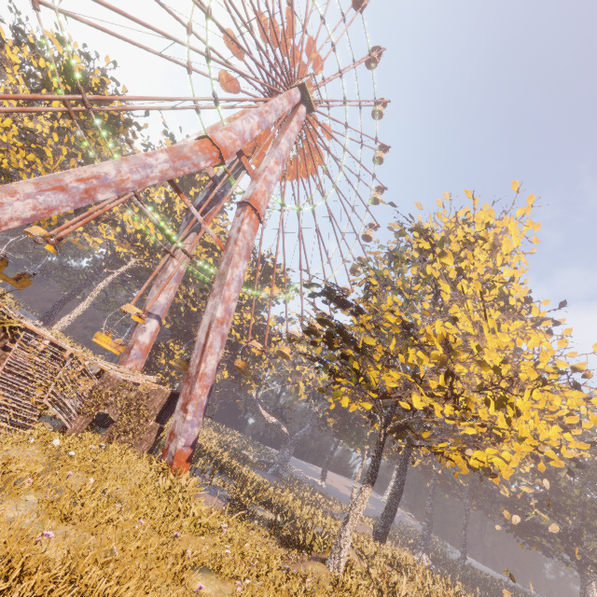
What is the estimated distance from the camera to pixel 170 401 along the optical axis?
742 inches

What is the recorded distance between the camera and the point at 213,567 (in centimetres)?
938

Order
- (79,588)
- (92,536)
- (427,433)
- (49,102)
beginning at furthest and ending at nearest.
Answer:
1. (49,102)
2. (427,433)
3. (92,536)
4. (79,588)

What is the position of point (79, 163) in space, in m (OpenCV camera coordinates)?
(-26.89, -16.57, 36.69)

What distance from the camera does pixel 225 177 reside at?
2258cm

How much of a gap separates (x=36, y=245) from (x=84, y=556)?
77157 mm

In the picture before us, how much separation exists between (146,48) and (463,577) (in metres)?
67.4

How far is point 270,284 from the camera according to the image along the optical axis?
168 feet

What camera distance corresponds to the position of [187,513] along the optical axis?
1123 cm

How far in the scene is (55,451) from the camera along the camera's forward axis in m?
10.6

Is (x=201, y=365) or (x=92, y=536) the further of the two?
(x=201, y=365)

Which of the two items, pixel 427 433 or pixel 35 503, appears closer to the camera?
pixel 35 503

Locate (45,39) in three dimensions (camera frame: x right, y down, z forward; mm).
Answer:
(-11746, -12005, 13844)

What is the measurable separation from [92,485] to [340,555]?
9995 mm

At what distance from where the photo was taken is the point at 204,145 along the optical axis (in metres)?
15.9

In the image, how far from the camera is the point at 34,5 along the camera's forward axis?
13.4 metres

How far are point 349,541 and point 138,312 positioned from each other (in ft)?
50.5

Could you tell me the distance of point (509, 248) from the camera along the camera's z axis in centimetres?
1417

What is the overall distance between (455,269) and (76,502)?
62.8 feet

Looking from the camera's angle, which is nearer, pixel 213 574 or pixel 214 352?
pixel 213 574

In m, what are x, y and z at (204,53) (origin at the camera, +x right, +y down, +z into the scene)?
(-5.65, -14.75, 17.98)

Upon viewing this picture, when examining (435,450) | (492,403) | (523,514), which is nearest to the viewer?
(492,403)

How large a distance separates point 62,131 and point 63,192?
17764mm
